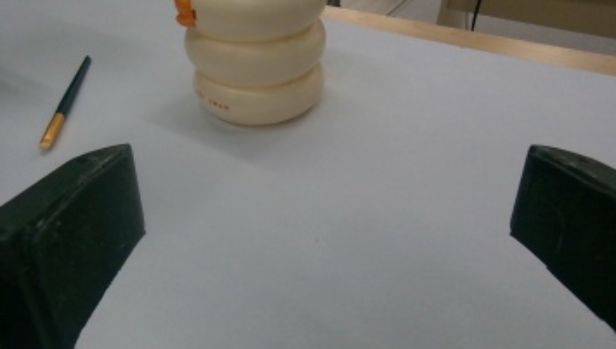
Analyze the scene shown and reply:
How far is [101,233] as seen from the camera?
0.074m

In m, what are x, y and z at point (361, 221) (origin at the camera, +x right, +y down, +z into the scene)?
(0.030, 0.026, 0.211)

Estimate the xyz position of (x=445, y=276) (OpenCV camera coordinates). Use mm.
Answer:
(66, 49, 182)

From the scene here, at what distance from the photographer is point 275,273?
0.187 m

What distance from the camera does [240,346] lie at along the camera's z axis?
161 mm

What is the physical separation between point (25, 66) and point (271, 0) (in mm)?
293

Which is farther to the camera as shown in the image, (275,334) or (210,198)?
(210,198)

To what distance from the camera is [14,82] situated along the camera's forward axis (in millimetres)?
345

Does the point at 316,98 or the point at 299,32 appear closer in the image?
the point at 299,32

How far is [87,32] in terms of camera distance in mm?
422

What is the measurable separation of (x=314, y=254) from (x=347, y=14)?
41.1 cm

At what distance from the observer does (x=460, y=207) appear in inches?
8.48

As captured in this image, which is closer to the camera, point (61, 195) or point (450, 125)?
point (61, 195)

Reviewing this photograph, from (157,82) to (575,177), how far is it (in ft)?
1.114

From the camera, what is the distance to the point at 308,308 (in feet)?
0.567

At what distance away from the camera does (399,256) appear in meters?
0.192

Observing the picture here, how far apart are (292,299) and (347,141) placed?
127 millimetres

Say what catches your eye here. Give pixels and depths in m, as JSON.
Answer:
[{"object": "brush", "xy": [65, 103], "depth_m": 0.304}, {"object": "cup", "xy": [254, 44], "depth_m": 0.238}]
